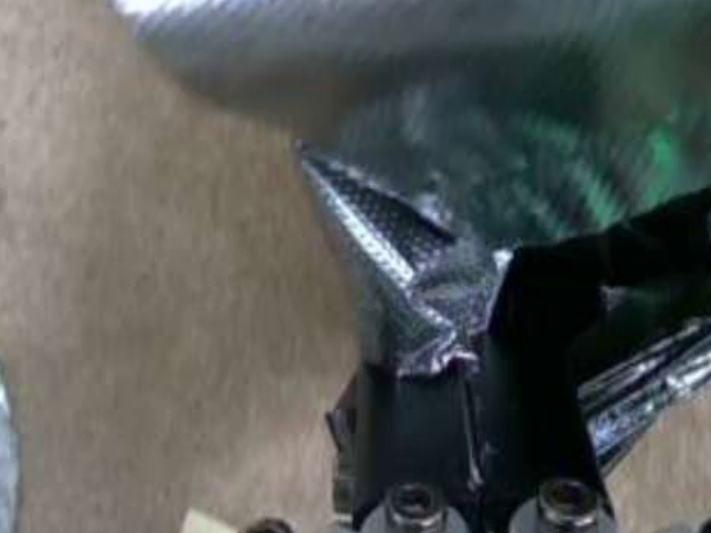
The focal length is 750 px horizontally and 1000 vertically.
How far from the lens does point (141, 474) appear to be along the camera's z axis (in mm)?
298

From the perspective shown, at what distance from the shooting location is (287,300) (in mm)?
322

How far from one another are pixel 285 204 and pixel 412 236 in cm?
21.9

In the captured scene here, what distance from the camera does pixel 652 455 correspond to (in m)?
0.309

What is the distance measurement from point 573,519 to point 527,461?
0.016m

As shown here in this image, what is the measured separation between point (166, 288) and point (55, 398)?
5.5 cm

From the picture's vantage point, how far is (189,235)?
32.7 cm

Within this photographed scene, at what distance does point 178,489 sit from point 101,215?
0.314ft

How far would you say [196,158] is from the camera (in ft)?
1.104

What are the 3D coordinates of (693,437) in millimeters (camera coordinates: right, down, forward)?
(143, 54, 312)

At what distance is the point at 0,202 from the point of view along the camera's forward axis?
0.324 m

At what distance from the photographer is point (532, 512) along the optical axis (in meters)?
0.103

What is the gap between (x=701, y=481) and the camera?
1.005 ft

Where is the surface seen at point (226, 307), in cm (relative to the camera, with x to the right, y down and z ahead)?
(-5.4, 1.3, 32.0)

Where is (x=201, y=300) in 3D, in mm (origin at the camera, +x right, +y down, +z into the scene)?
(-65, 11, 319)

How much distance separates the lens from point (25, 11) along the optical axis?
34.9cm

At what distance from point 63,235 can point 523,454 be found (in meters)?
0.257
